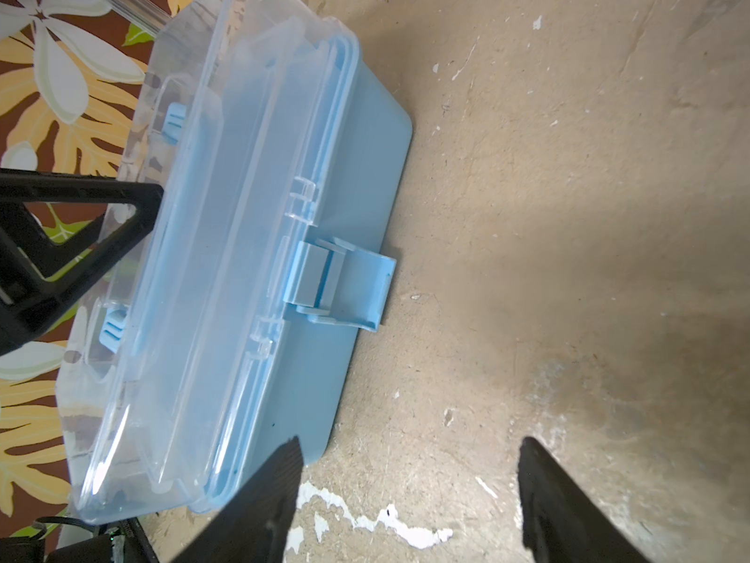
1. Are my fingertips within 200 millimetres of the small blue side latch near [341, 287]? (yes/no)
Yes
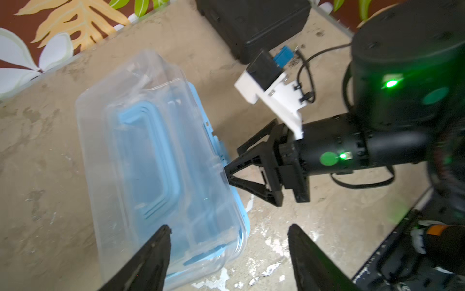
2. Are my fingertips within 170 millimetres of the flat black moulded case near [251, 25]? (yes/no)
No
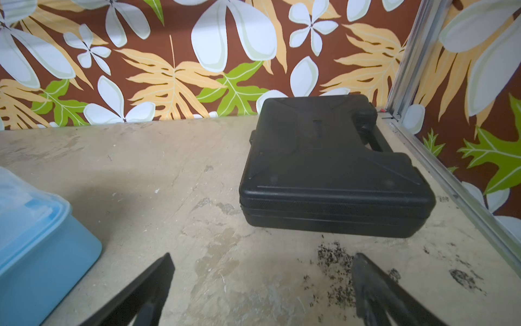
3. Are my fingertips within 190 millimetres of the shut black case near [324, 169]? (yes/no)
Yes
